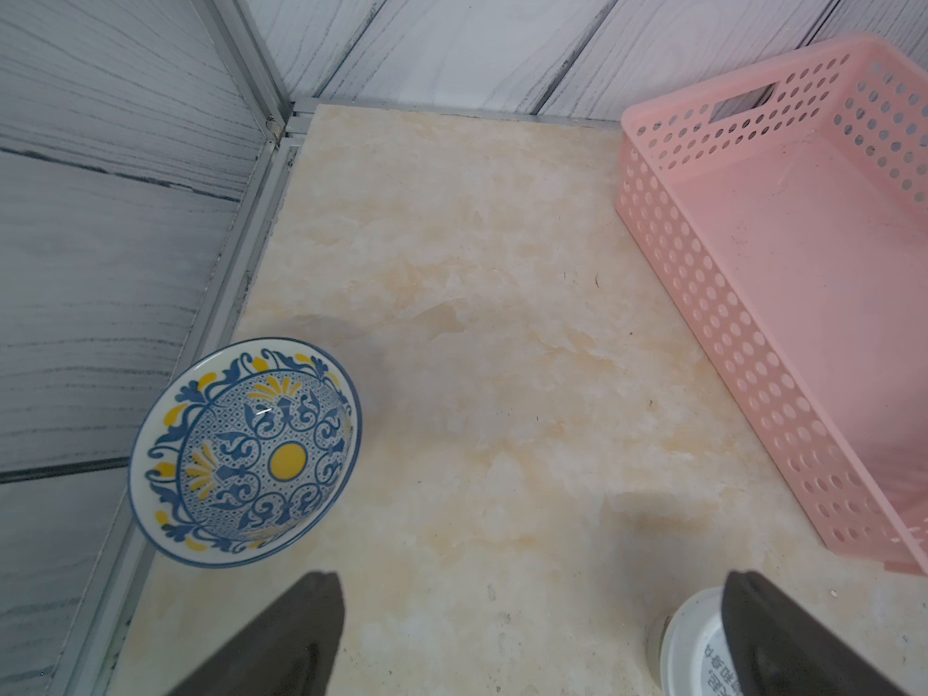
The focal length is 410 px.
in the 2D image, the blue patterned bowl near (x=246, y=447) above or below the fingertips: above
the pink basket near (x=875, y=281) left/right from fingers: right: 31 centimetres
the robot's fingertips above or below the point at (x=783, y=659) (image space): above
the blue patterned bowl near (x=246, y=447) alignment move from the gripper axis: left: 17 centimetres, down: 9 centimetres
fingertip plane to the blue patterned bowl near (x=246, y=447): 15 centimetres
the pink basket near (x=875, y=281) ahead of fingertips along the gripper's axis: 28 centimetres
